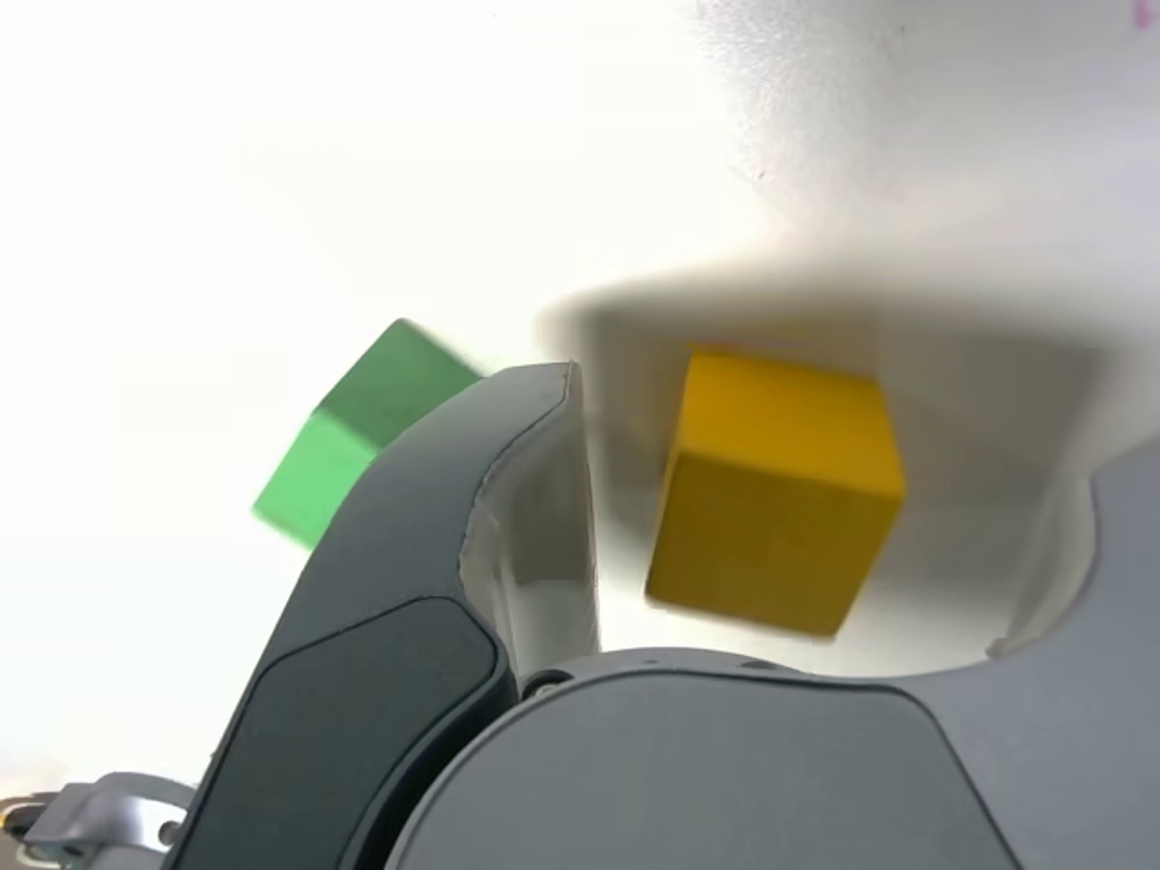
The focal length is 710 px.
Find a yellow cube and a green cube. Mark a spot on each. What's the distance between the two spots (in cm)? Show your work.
Yellow cube: pixel (783, 481), depth ≈ 12.0 cm
Green cube: pixel (405, 376), depth ≈ 15.7 cm
Difference across the image ≈ 7.6 cm
Depth difference = 15.7 - 12.0 = 3.7 cm
Straight-line distance = sqrt(difference across the image^2 + depth difference^2) = sqrt(7.6^2 + 3.7^2) = 8.5 cm
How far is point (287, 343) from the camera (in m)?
0.176
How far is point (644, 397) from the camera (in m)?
0.164
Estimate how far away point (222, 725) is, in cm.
30.6
